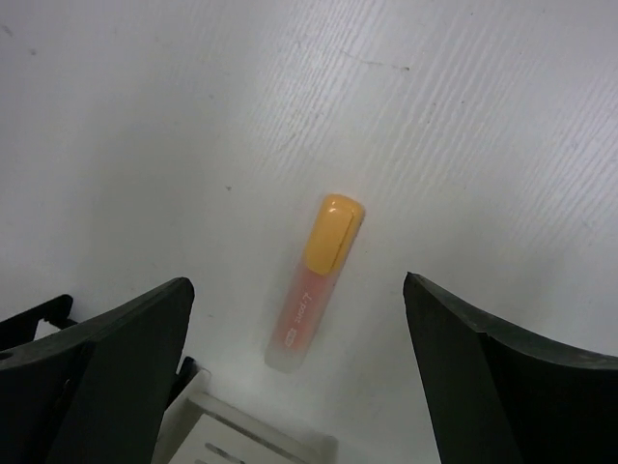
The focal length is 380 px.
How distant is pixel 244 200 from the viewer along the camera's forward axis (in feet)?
0.766

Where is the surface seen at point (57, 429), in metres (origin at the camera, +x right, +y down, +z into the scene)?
(-0.047, 0.036, 0.071)

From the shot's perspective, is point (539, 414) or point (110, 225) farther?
point (110, 225)

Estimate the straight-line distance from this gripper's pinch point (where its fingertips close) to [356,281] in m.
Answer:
0.091

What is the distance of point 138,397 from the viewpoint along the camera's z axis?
10.2 cm

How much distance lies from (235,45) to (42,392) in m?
0.201

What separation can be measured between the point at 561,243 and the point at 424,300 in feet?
0.443

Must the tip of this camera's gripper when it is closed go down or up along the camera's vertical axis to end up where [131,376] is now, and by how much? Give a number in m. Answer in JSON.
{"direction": "down", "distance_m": 0.018}

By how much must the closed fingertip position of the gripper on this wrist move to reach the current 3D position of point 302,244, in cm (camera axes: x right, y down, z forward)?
(0.0, -1.3, 8.4)

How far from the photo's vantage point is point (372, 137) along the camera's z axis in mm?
214

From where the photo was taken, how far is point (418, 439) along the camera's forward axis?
0.815 feet

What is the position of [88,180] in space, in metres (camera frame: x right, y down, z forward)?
(-0.146, -0.036, 0.248)

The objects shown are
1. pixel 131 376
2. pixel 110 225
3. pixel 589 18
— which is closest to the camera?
pixel 131 376

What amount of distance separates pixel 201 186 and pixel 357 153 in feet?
0.320

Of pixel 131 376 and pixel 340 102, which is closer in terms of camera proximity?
pixel 131 376

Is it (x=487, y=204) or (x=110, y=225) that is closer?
(x=487, y=204)

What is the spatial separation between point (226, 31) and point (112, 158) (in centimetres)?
10.7

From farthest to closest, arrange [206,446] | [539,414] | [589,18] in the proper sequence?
[206,446] → [589,18] → [539,414]

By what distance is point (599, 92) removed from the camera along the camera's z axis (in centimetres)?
19.2

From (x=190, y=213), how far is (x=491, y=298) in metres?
0.189

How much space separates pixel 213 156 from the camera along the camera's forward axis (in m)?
0.231

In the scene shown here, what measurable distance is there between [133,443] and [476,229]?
0.191 meters

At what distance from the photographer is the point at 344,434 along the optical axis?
257mm

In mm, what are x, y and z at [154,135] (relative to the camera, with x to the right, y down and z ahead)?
(-96, -61, 234)

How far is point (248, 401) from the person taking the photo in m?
0.264

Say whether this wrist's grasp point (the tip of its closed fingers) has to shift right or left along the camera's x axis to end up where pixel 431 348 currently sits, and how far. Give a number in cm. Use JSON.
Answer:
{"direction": "right", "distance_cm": 4.2}

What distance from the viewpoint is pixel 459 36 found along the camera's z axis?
0.197 m
